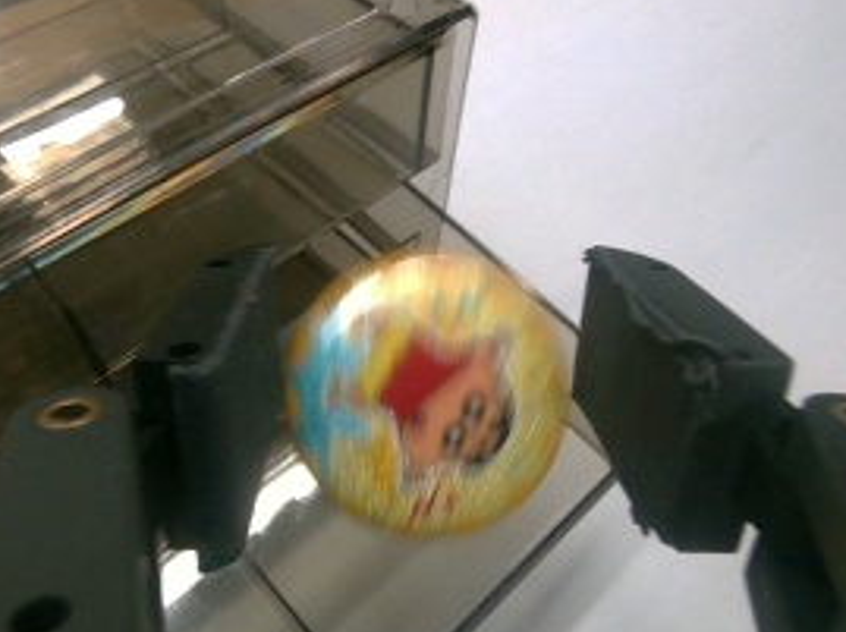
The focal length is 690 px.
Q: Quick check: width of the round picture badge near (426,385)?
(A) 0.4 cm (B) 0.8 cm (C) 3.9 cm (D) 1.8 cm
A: (C)
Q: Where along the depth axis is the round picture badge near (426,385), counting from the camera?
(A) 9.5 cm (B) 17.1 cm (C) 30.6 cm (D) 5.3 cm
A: (A)
